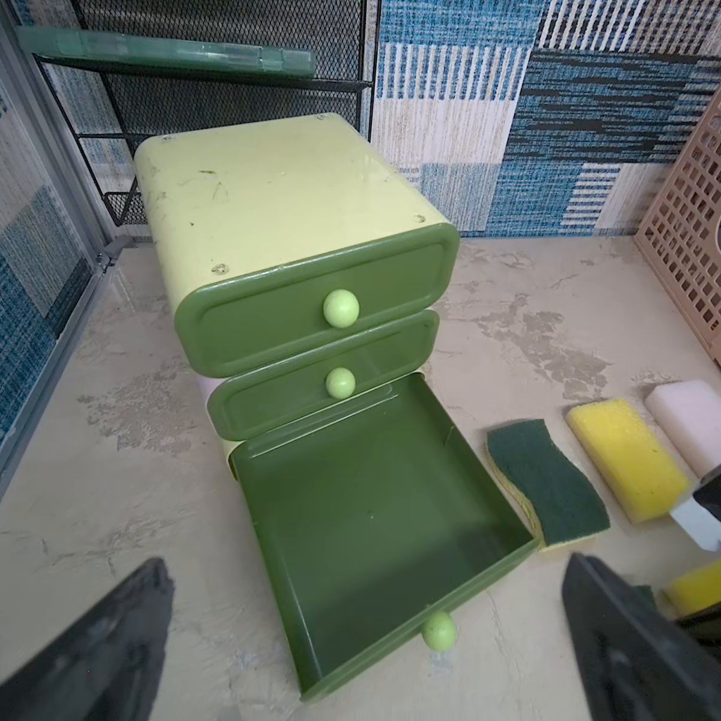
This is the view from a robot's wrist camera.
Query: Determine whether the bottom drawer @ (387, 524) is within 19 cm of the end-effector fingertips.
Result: nope
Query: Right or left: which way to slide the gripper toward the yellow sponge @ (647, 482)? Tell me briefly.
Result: The yellow sponge @ (647, 482) is positioned to the gripper's right.
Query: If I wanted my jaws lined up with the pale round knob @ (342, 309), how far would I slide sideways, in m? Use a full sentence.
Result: Compared with the fingertips, the pale round knob @ (342, 309) sits off to the side by 0.021 m to the left.
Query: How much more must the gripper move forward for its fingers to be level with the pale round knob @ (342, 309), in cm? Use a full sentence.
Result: Looking down the gripper's axis, the fingertips are behind the pale round knob @ (342, 309) by 19.1 cm.
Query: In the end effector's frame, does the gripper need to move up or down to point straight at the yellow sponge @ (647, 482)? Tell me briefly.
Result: The gripper should go down.
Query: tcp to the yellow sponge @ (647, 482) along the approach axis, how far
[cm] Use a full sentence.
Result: To be level with the yellow sponge @ (647, 482), the gripper must still advance 22.8 cm.
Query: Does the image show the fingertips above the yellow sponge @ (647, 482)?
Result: Nope.
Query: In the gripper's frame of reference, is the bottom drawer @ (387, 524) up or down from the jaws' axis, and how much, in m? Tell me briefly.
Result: It's 0.207 m down in the gripper's frame.
